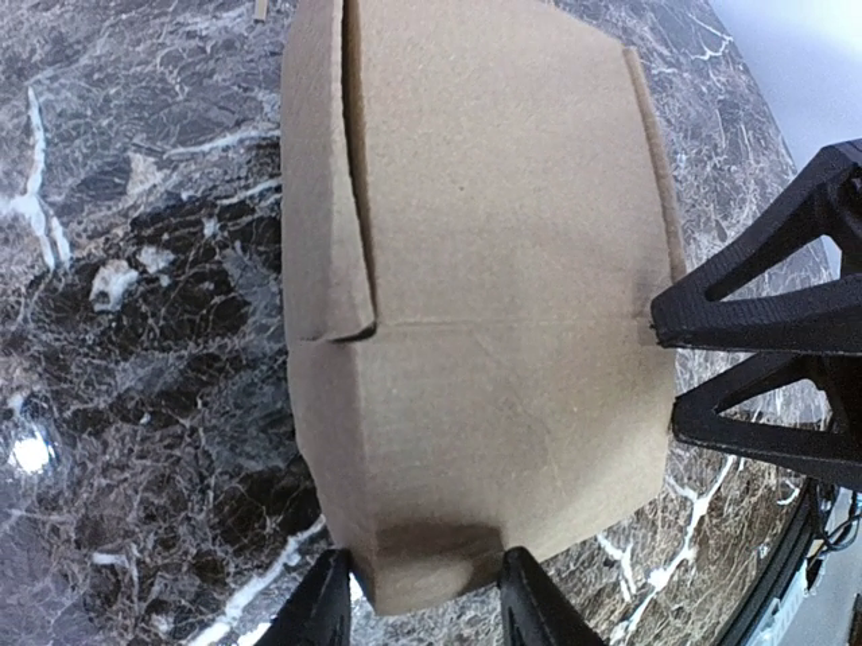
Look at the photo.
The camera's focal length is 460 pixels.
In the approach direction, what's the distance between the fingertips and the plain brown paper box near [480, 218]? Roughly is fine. The plain brown paper box near [480, 218]: 3 cm.
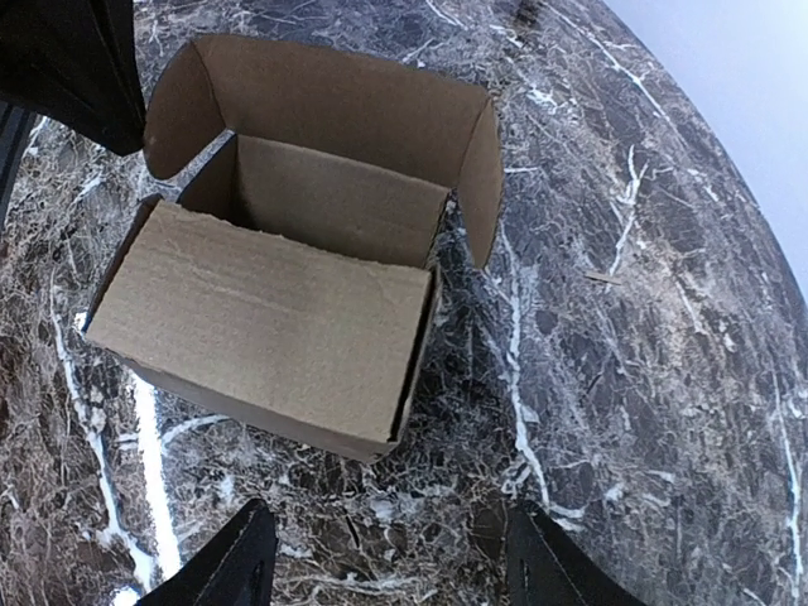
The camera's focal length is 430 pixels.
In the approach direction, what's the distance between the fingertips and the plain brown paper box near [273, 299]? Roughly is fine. The plain brown paper box near [273, 299]: 6 cm.
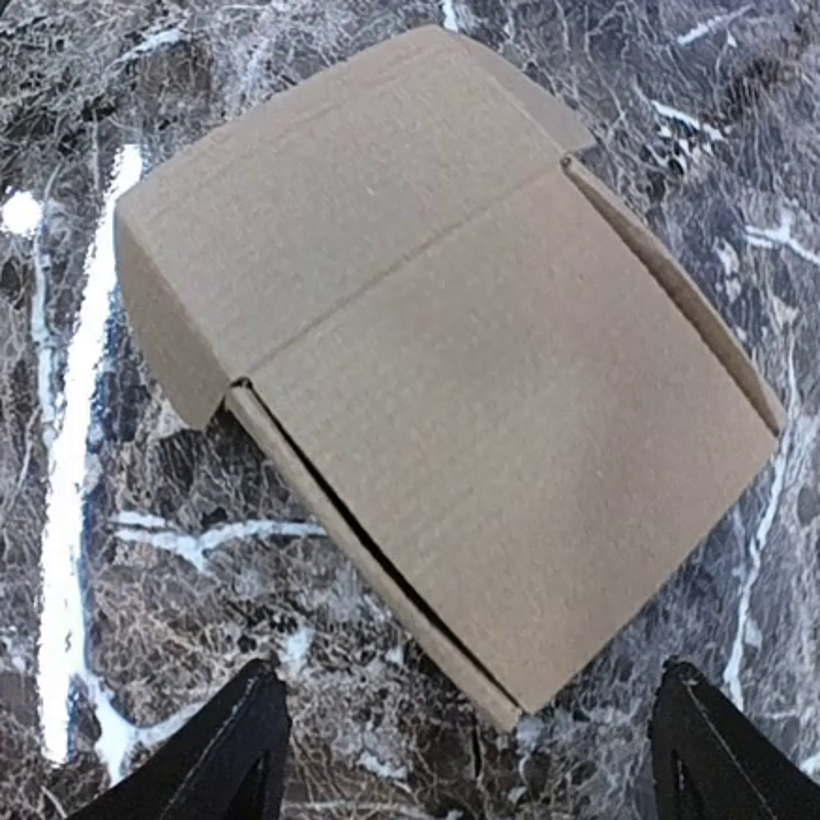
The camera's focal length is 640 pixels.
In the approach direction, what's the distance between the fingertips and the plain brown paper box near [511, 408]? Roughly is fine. The plain brown paper box near [511, 408]: 7 cm.
